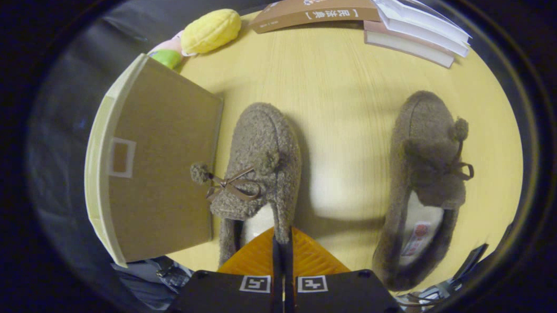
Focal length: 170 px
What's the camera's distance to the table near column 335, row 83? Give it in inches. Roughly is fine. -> Estimated at 9 inches.
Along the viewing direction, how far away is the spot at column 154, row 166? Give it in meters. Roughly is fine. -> Approximately 0.16 meters.
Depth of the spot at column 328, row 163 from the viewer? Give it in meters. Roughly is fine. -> 0.20 meters, roughly.
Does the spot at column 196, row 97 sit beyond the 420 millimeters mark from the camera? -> Nope.
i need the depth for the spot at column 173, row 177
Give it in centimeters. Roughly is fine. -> I'd say 19 centimeters.
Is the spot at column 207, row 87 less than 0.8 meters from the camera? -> Yep.
